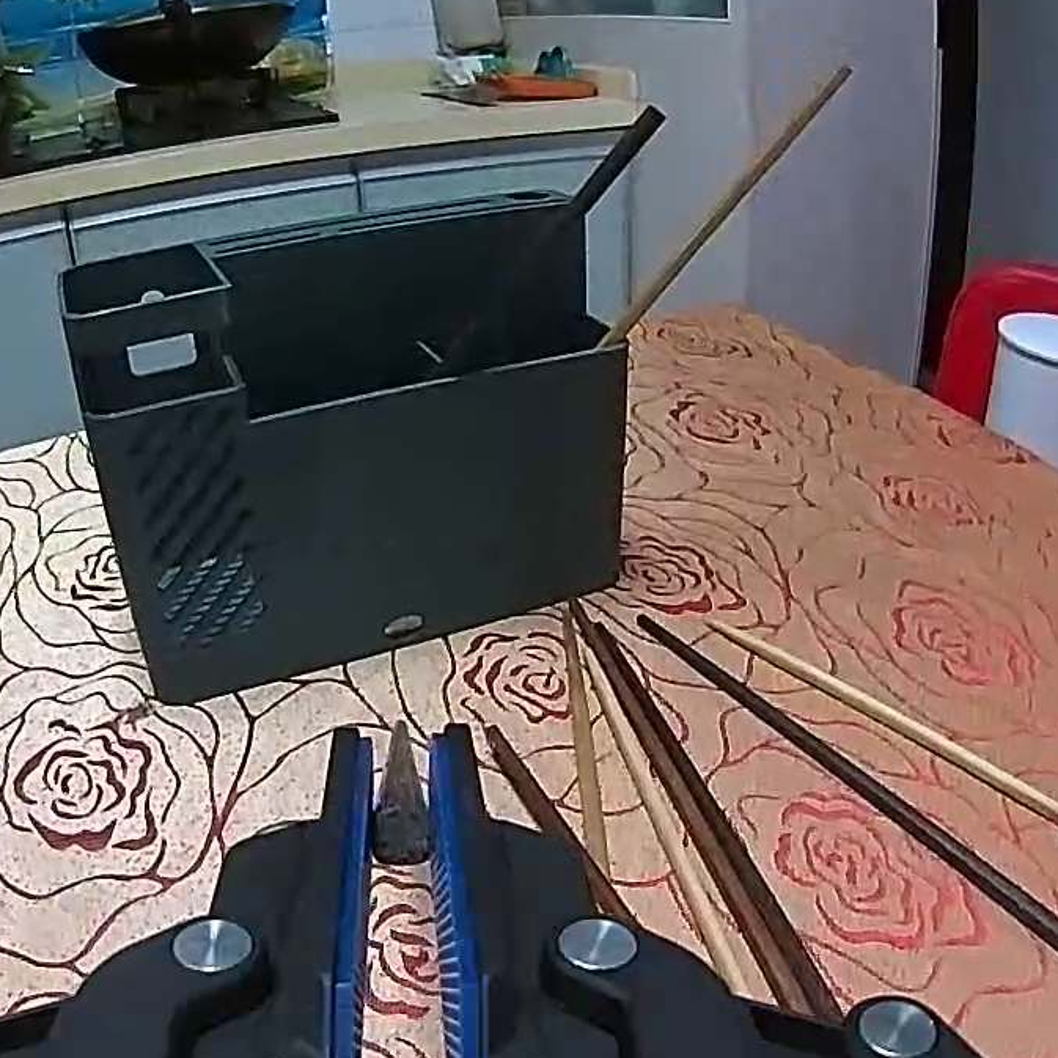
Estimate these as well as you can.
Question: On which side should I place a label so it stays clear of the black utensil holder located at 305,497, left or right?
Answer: right

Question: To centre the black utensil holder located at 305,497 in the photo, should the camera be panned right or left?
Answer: left

